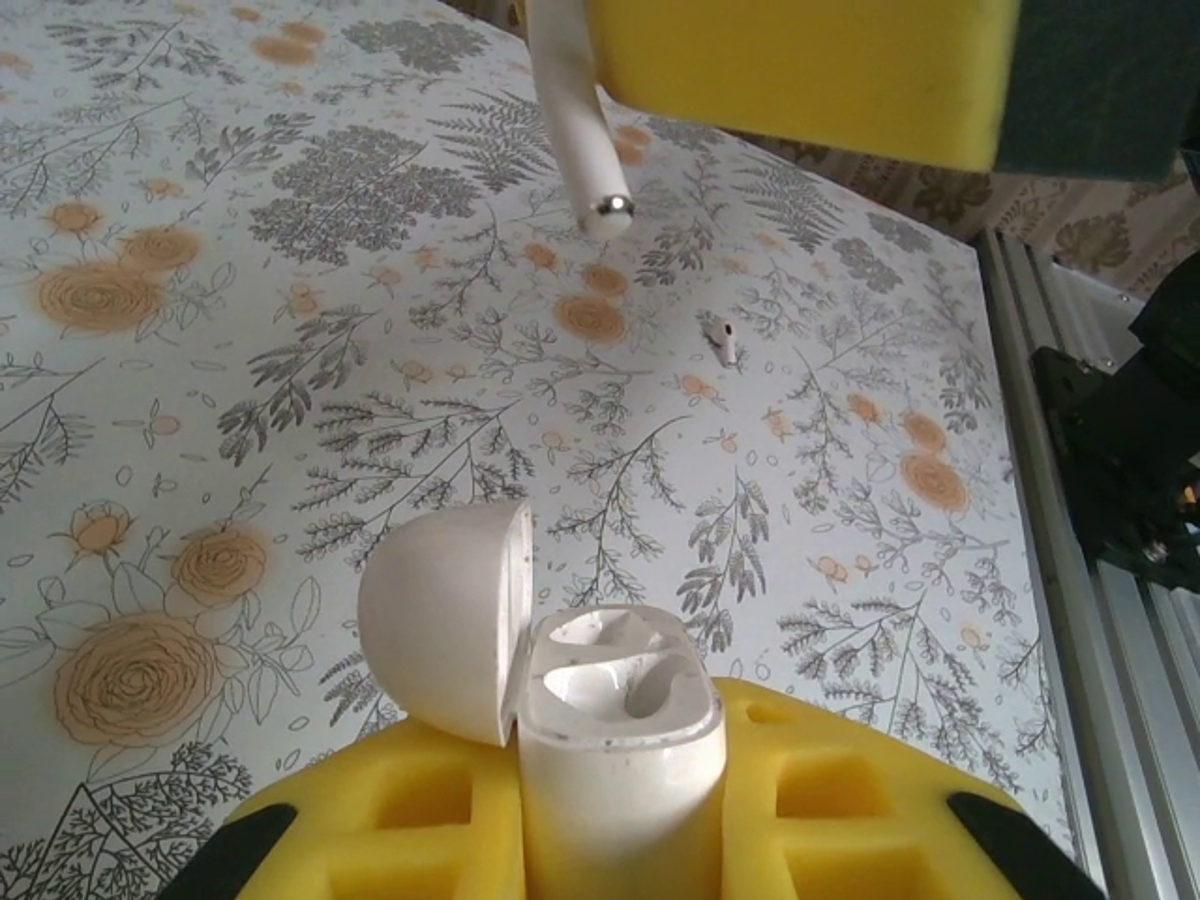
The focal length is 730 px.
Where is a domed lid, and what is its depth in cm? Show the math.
Pixel: (447, 582)
Endpoints: (445, 510), (445, 730)
Size in pixels = 730 − 510 = 220 px
Real size ≈ 2.1 cm
Depth = focal length × real size / size in pixels = 730 × 2.1 / 220 = 7.0 cm
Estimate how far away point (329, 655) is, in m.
0.227
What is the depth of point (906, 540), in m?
0.348
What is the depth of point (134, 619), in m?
0.216
